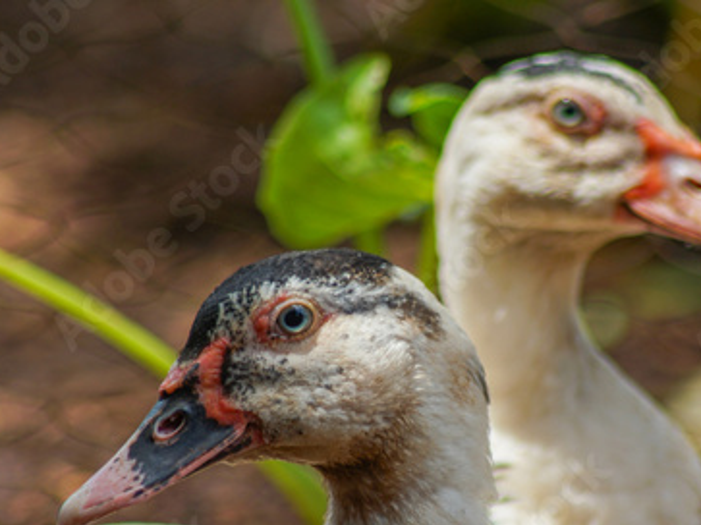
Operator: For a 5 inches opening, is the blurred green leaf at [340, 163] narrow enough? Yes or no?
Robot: Yes.
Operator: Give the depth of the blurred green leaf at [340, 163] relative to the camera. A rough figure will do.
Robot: 0.76 meters.
